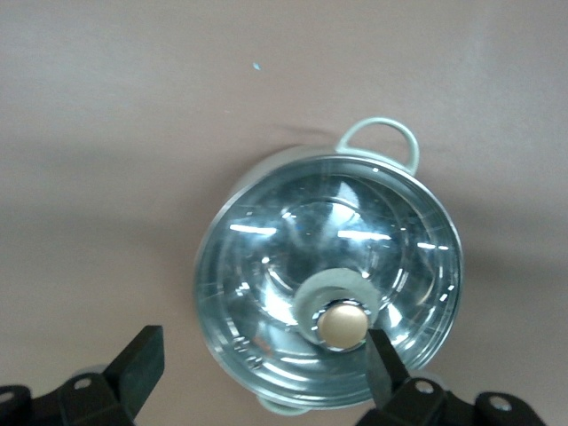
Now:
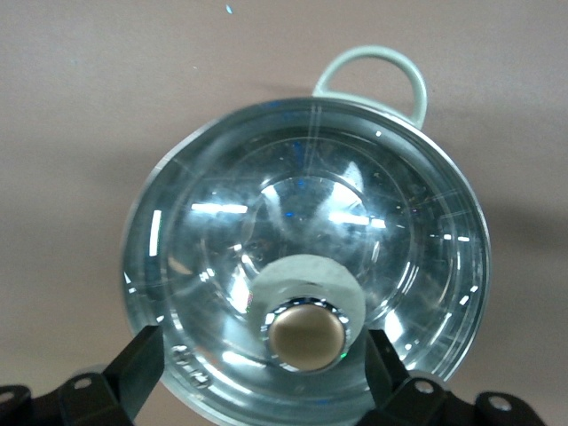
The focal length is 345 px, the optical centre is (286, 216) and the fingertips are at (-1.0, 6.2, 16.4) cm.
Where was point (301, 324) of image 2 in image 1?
[341, 317]
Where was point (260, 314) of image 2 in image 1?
[306, 312]
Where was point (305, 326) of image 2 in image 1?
[343, 318]
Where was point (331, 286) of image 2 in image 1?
[356, 290]
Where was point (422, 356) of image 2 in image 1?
[410, 344]
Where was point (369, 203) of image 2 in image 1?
[370, 222]
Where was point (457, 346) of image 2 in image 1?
[438, 335]
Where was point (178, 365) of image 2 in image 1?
[239, 352]
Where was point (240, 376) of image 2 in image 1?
[284, 359]
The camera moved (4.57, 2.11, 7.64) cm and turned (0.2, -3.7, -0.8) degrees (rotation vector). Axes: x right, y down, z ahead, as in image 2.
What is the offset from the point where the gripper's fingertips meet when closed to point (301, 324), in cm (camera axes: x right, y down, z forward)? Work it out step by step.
In image 1: (341, 317)
Lens distortion: small
Corrected for the turn = (341, 317) rotated by (-0.2, 3.7, 0.8) degrees = (363, 320)
Shift in x = 363 - 301 = 62 px
Pixels from centre = 363 - 286 = 77 px
Depth = (focal length × move right - pixels from centre × move ahead) / shift = (345 × 4.57 - 77 × 7.64) / 62 = (1576.65 - 588.28) / 62 = 988.37 / 62 = 15.9 cm
Right of the camera = (x - centre x) × depth / focal length = (301 - 286) × 15.9 / 345 = 0.7 cm
Down from the camera = (y - centre y) × depth / focal length = (324 - 216) × 15.9 / 345 = 5.0 cm
From the fingertips = (right, down, depth) - fingertips = (0.7, 5.0, 15.9) - (-1.0, 6.2, 16.4) = (1.7, -1.2, -0.5) cm
Between the fingers? maybe
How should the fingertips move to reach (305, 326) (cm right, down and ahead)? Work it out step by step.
In image 1: (343, 318)
Lens distortion: small
Corrected for the turn = (343, 318) rotated by (-0.2, 3.7, 0.8) degrees = (365, 322)
Shift in x = 365 - 305 = 60 px
Pixels from centre = 365 - 286 = 79 px
Depth = (focal length × move right - pixels from centre × move ahead) / shift = (345 × 4.57 - 79 × 7.64) / 60 = (1576.65 - 603.56) / 60 = 973.09 / 60 = 16.2 cm
Right of the camera = (x - centre x) × depth / focal length = (305 - 286) × 16.2 / 345 = 0.9 cm
Down from the camera = (y - centre y) × depth / focal length = (326 - 216) × 16.2 / 345 = 5.2 cm
From the fingertips = (right, down, depth) - fingertips = (0.9, 5.2, 16.2) - (-1.0, 6.2, 16.4) = (1.9, -1.0, -0.2) cm
Between the fingers? maybe
